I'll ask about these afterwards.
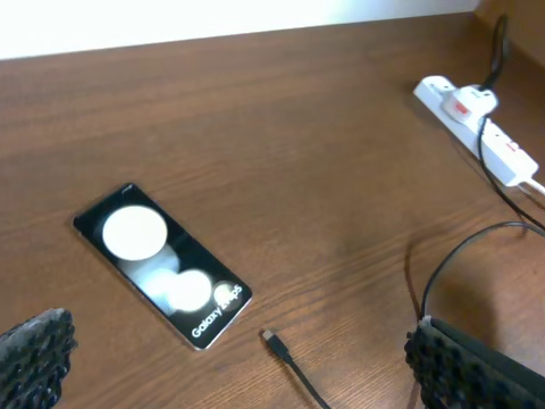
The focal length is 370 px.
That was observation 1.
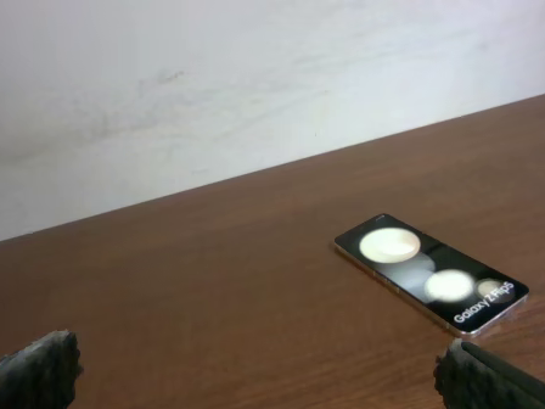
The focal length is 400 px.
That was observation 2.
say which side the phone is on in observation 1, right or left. left
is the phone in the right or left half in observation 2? right
